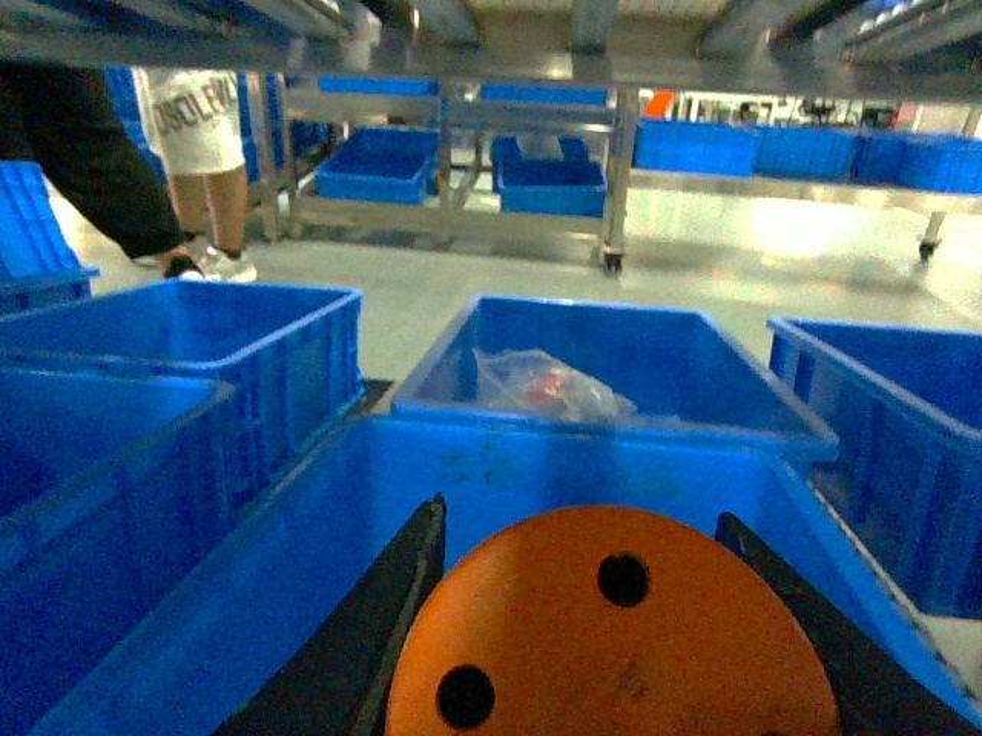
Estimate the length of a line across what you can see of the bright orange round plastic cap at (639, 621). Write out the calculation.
Actual size ~ 4.0 cm
Endpoints: (416, 621), (794, 621)
Apparent size = 794 - 416 = 378 px
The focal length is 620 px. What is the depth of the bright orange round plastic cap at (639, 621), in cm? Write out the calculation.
Depth = focal length * actual size / apparent size = 620 * 4.0 / 378 = 6.6 cm
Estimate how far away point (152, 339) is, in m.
0.916
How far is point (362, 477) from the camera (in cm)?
46.5
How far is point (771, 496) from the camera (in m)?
0.420
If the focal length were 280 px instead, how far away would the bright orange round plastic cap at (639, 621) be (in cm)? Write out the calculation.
Depth = focal length * actual size / apparent size = 280 * 4.0 / 378 = 3.0 cm
